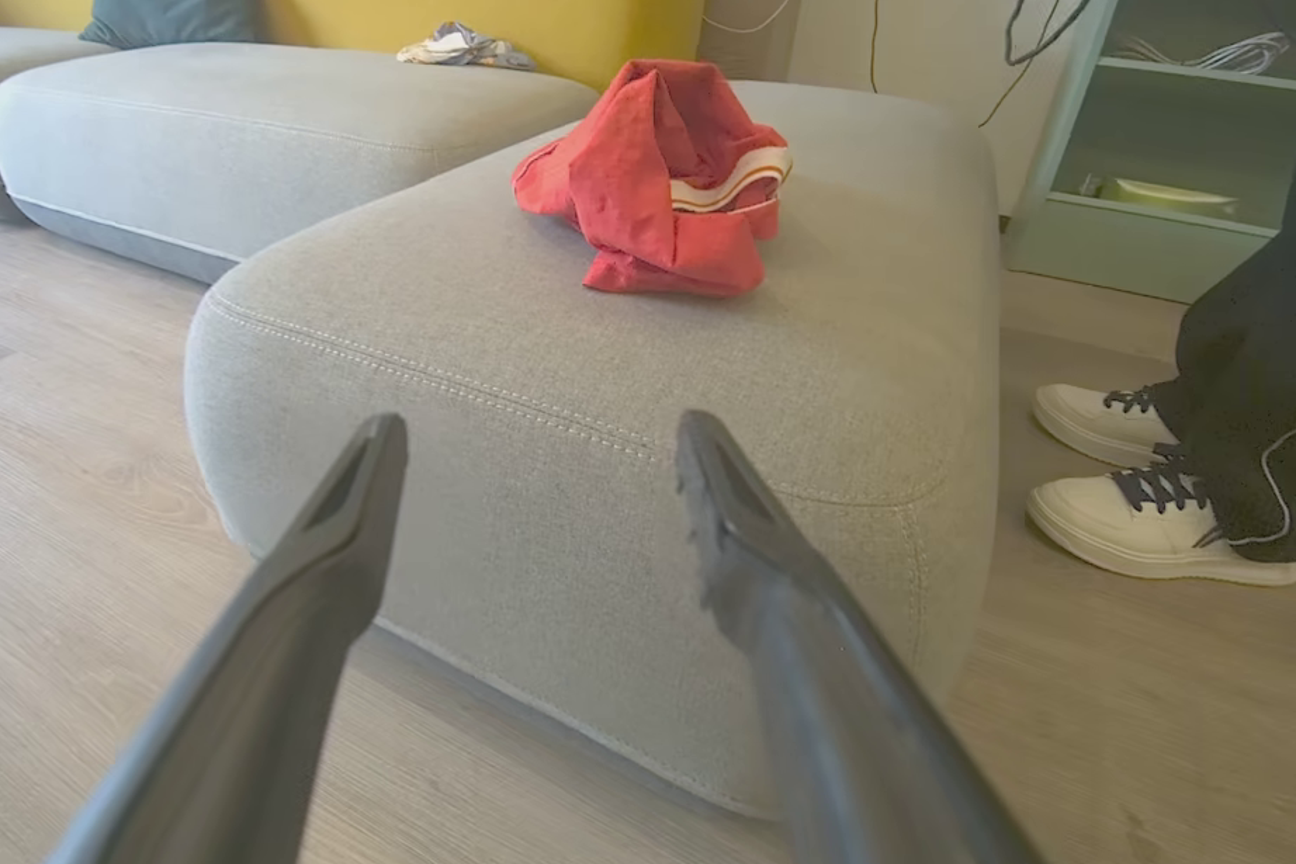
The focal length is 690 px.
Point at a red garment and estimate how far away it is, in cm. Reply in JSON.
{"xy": [661, 176], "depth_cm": 40.8}
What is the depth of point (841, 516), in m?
0.331
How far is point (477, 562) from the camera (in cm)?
42.2
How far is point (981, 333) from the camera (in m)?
0.480
